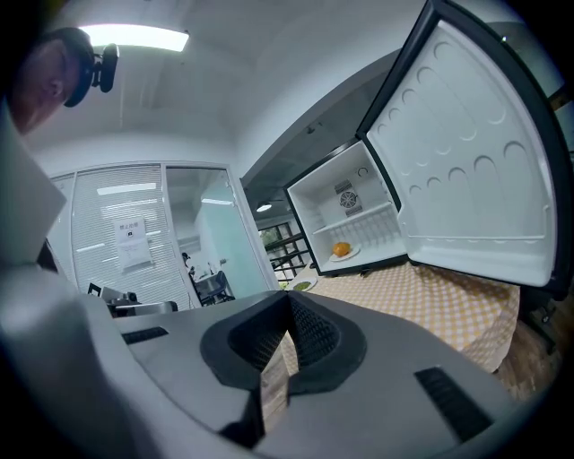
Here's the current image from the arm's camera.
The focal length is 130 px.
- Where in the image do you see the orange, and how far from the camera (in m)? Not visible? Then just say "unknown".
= [340, 250], 0.61 m
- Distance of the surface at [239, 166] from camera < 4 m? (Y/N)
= Y
